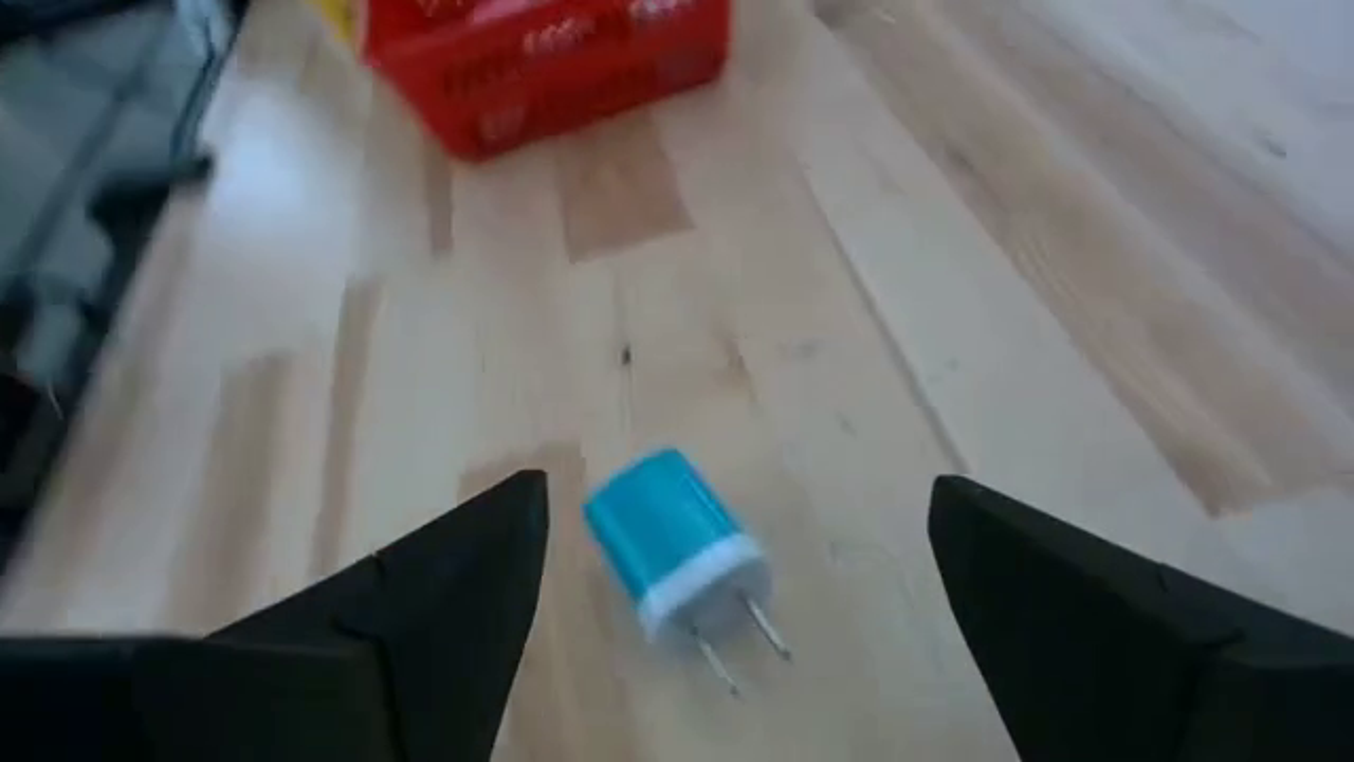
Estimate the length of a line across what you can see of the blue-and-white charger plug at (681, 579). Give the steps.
Physical size ≈ 2.8 cm
Opposite edges: (635, 609), (749, 536)
Size in the image = sqrt((749 - 635)^2 + (609 - 536)^2) = 135 px
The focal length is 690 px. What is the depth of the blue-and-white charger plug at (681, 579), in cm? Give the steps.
Distance = focal length * physical size / size in the image = 690 * 2.8 / 135 = 14.3 cm
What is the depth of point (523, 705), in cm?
15.9
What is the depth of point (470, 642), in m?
0.08
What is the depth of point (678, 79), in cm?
29.3
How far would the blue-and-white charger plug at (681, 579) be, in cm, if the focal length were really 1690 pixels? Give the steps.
Distance = focal length * physical size / size in the image = 1690 * 2.8 / 135 = 35.1 cm
